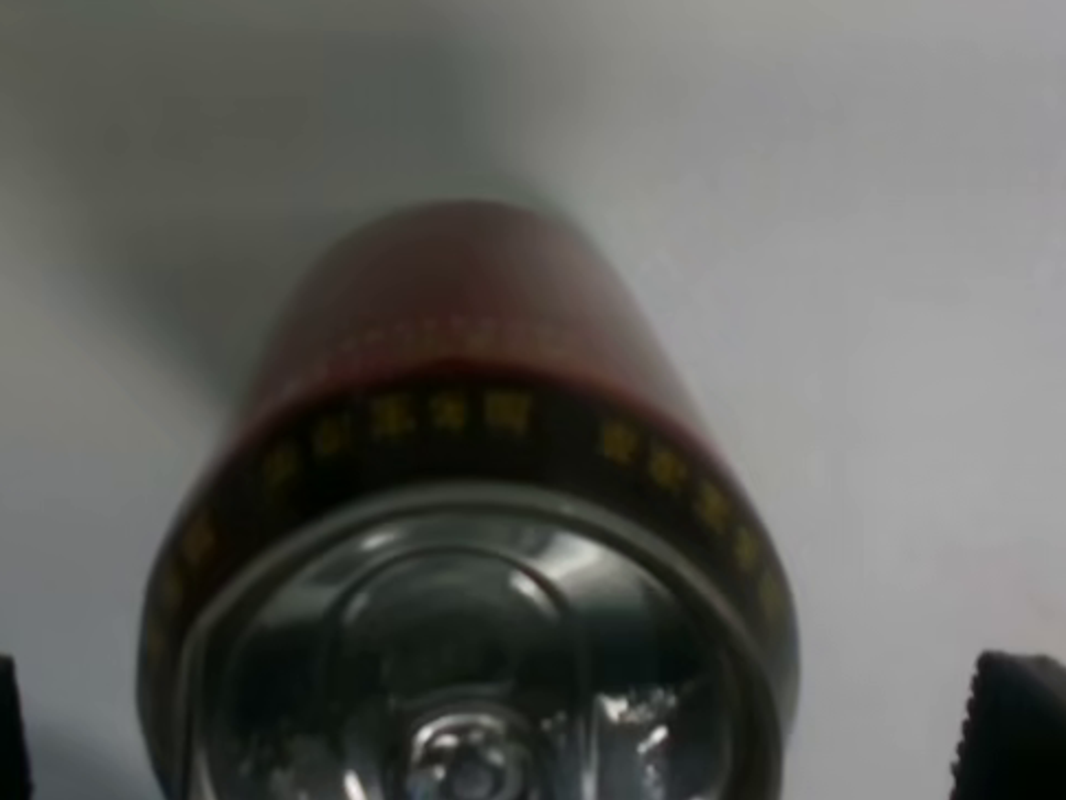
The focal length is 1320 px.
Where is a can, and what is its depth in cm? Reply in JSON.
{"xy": [467, 680], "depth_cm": 11.2}
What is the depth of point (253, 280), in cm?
21.7
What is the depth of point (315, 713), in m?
0.11
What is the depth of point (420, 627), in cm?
11.1
